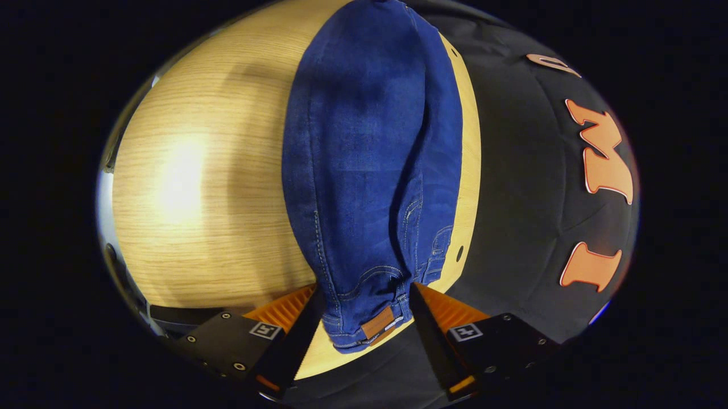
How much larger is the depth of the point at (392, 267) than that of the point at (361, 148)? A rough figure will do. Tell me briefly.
Just about 5 cm.
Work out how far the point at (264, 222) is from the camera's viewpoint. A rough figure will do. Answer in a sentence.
It's roughly 9 cm from the lens.
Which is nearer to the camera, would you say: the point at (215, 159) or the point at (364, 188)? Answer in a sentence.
The closer one is the point at (215, 159).
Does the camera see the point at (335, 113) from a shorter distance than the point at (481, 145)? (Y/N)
Y
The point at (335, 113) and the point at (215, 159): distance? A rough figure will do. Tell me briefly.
approx 8 cm
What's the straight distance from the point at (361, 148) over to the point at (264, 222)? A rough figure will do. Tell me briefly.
Roughly 8 cm in a straight line.
